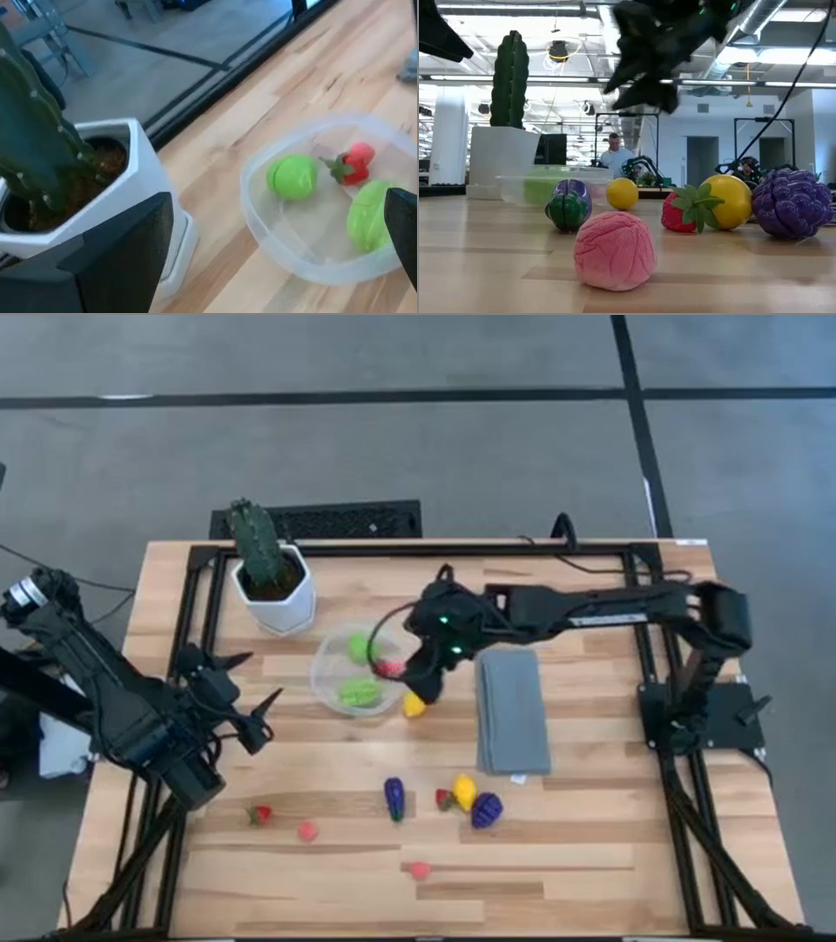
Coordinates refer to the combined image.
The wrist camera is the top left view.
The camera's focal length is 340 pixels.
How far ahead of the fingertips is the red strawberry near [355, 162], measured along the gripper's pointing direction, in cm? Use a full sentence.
The axial distance from the jaws to the red strawberry near [355, 162] is 22.7cm.

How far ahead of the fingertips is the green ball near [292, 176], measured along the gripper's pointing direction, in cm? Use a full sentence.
The axial distance from the jaws to the green ball near [292, 176] is 21.2cm.

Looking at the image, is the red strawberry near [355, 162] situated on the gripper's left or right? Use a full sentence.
The side of the gripper that the red strawberry near [355, 162] is on is the right.

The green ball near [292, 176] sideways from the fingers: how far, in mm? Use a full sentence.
Measured left/right from the fingertips, the green ball near [292, 176] sits 35mm right.

